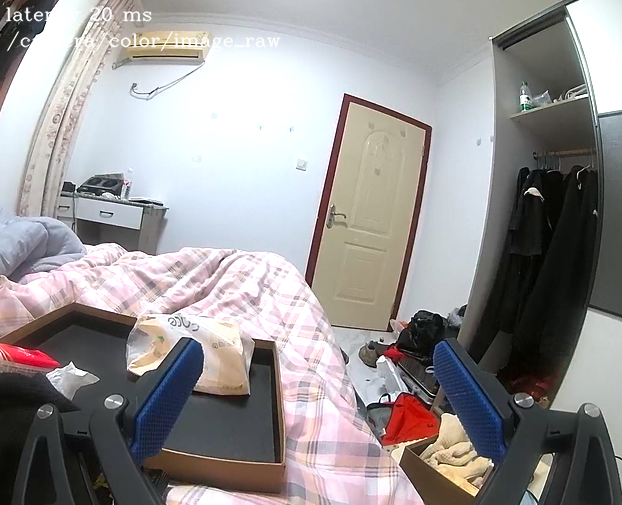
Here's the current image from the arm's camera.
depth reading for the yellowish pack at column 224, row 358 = 25.8 cm
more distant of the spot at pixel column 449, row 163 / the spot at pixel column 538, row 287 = the spot at pixel column 449, row 163
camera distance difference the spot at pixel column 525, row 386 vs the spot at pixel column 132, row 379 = 66.0 cm
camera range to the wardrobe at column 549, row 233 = 79.9 cm
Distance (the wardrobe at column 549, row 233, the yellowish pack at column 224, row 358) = 113.8 cm
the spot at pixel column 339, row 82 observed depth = 219.6 cm
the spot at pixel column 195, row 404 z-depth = 22.7 cm
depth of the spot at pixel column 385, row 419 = 100.8 cm
